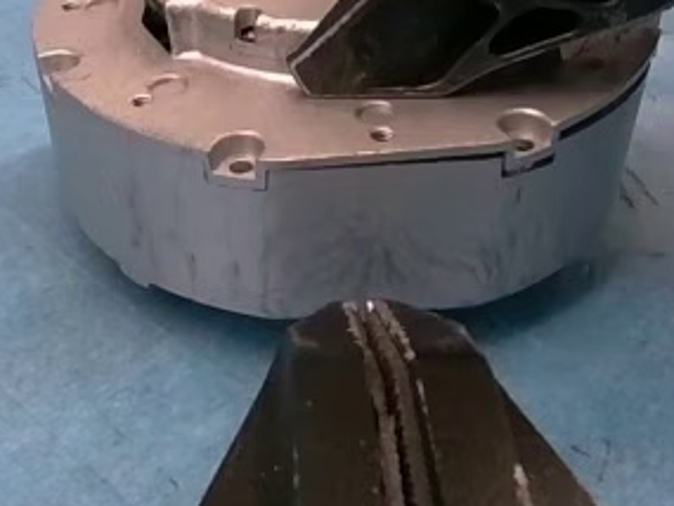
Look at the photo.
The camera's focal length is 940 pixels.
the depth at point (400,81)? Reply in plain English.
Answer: It's 12.0 cm away.
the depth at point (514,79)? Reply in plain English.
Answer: It's 12.3 cm away.
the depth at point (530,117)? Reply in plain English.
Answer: It's 11.8 cm away.
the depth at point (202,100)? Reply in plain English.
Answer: It's 12.1 cm away.
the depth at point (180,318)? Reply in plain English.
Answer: It's 13.7 cm away.
